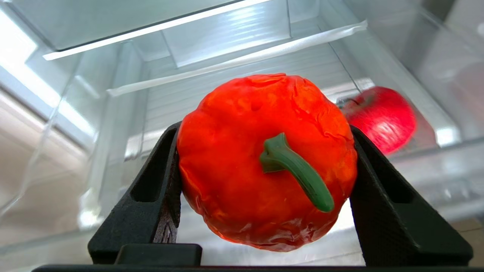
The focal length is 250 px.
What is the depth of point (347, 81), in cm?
42.3
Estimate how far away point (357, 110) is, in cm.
29.7
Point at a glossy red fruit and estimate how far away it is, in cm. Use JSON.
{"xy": [382, 117], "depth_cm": 28.3}
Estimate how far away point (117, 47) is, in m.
0.493
